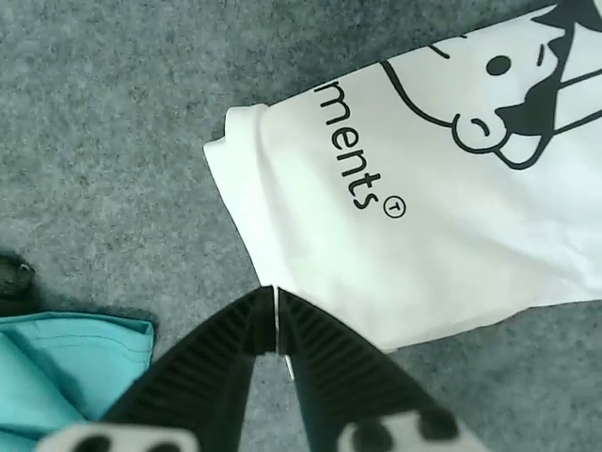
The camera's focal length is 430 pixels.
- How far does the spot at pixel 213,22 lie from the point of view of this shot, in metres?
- about 0.186 metres
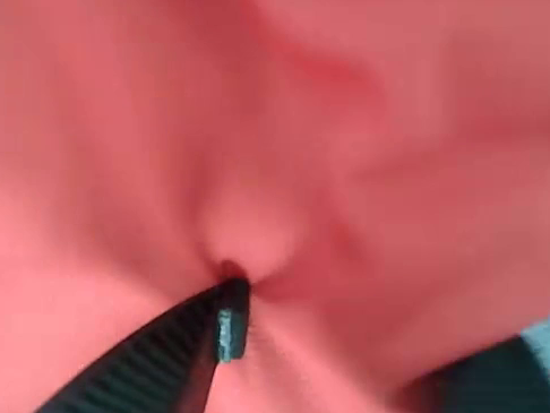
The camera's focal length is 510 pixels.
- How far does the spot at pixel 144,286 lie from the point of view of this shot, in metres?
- about 0.138 metres
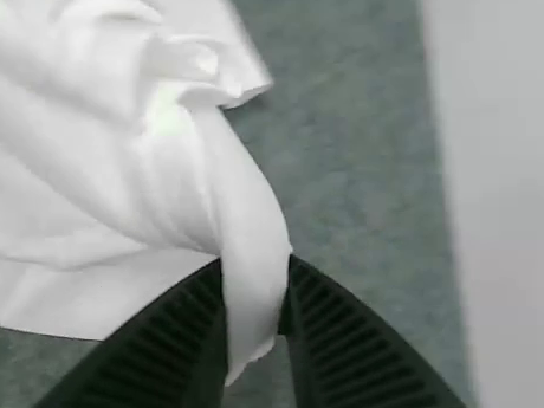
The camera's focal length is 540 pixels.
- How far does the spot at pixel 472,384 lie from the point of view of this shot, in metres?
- about 0.432 metres
